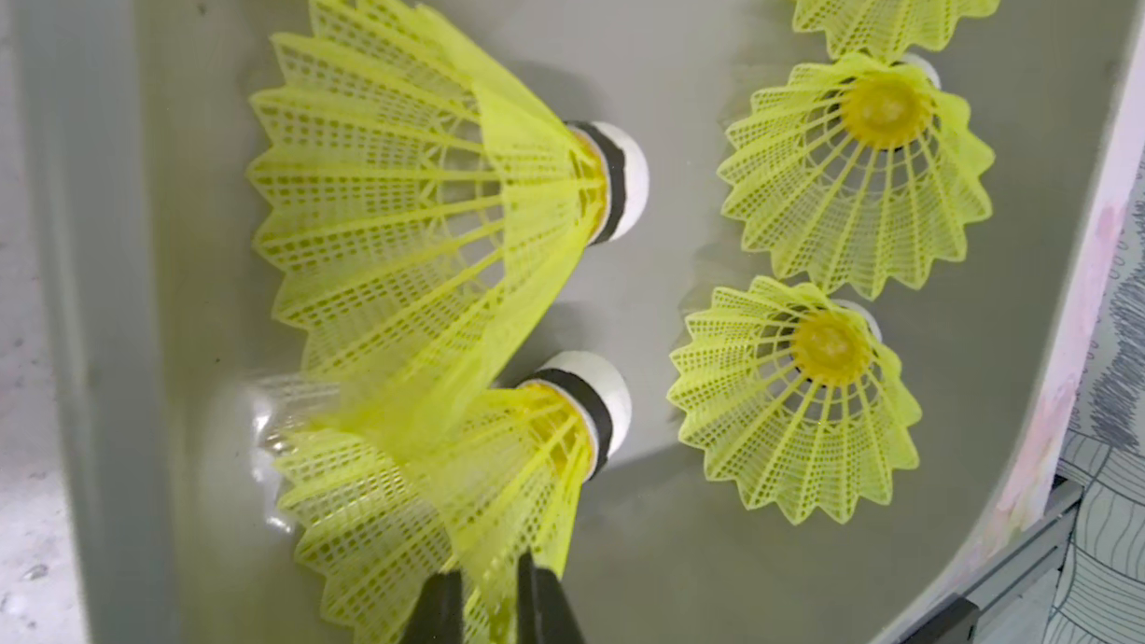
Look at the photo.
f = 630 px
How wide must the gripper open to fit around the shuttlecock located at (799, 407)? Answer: 2.4 inches
